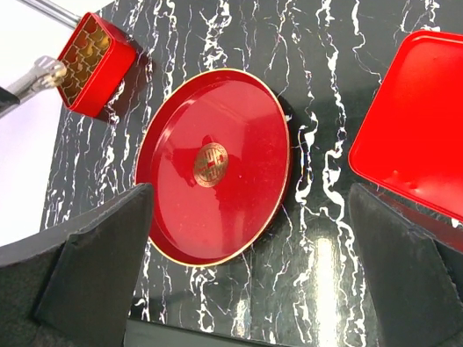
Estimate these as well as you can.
- Cropping away the half of the image without the red lid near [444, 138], which half would be kept, right or left?
- Right.
- To approach the red lid from its side facing toward the gripper, should you come in from the right or left, in the camera's view?
- Left.
